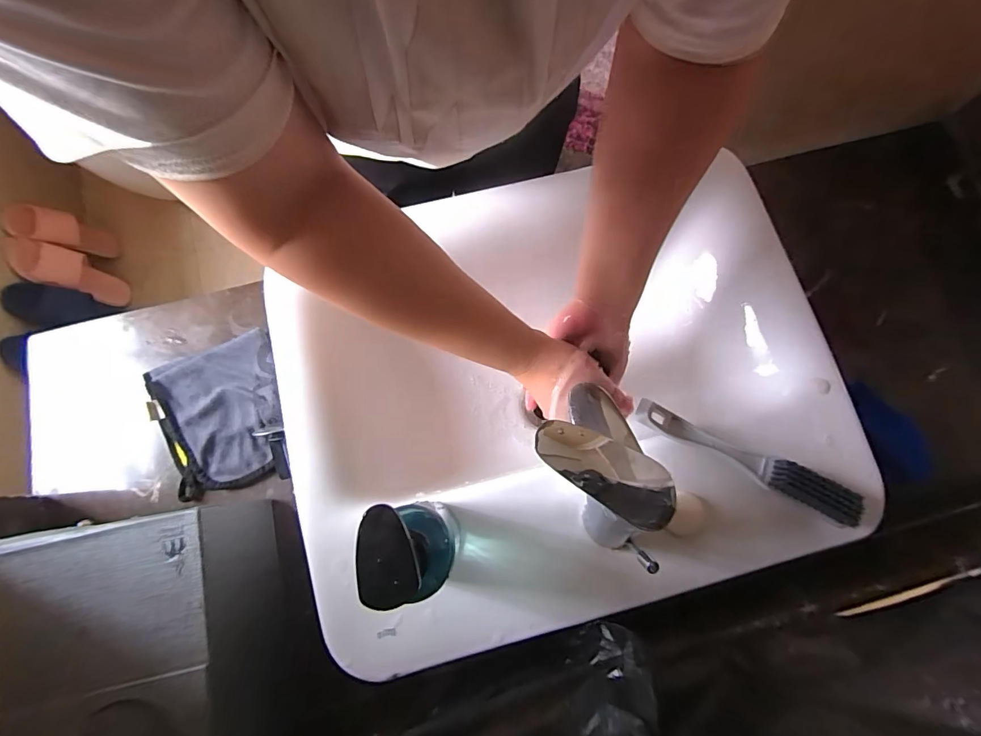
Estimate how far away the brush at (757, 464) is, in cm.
40.2
